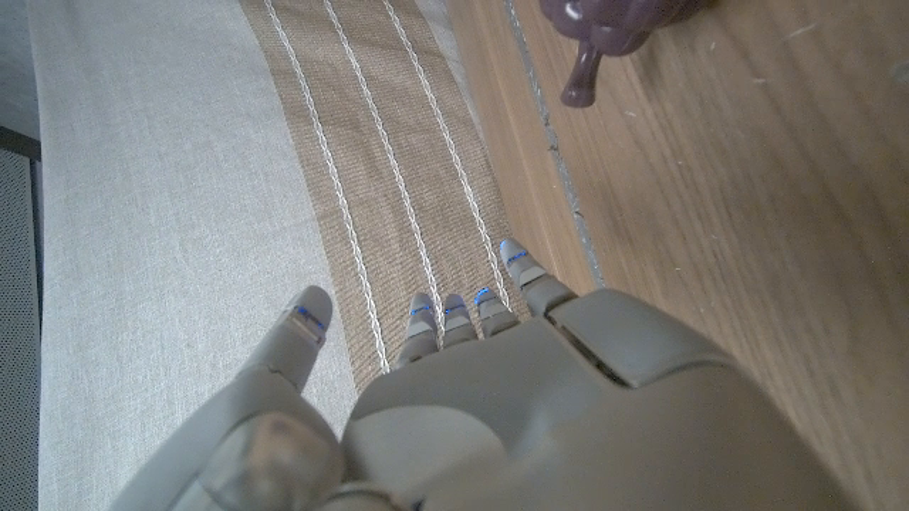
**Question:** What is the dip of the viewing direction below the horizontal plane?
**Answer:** 2 deg

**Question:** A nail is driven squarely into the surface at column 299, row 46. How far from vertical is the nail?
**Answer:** 88 deg

